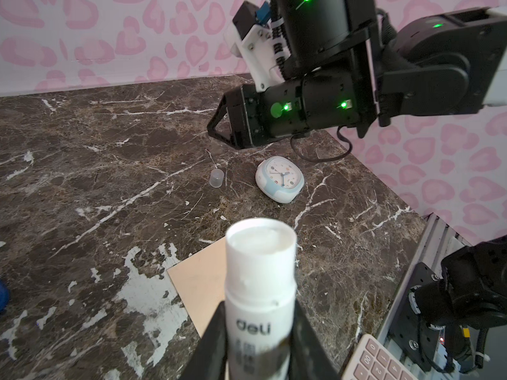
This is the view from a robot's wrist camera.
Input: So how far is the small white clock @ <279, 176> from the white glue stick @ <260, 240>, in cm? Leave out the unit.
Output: 38.4
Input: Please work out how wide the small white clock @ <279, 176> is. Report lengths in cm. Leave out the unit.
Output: 9.8
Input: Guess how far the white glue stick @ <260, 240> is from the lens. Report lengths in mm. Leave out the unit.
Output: 70
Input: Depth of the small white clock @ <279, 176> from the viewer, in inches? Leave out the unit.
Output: 17.7
